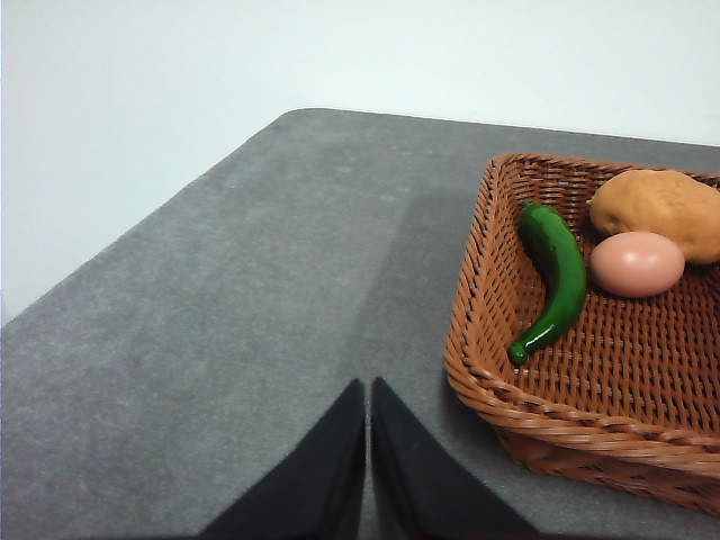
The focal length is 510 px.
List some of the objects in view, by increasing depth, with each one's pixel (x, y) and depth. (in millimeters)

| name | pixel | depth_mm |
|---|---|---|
| brown wicker basket | [628, 398] | 271 |
| pink egg | [630, 264] | 325 |
| green cucumber | [555, 251] | 341 |

